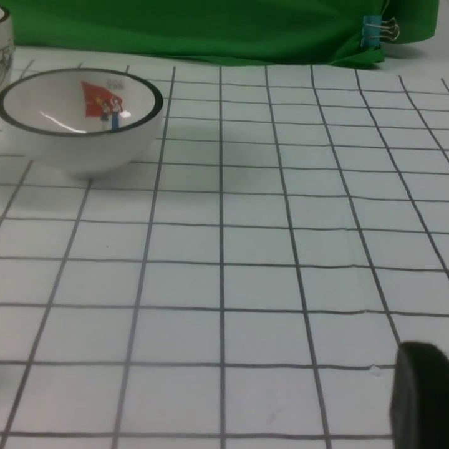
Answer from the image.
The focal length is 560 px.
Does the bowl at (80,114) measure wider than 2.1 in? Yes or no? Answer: yes
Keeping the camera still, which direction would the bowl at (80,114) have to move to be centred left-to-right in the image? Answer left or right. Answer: right
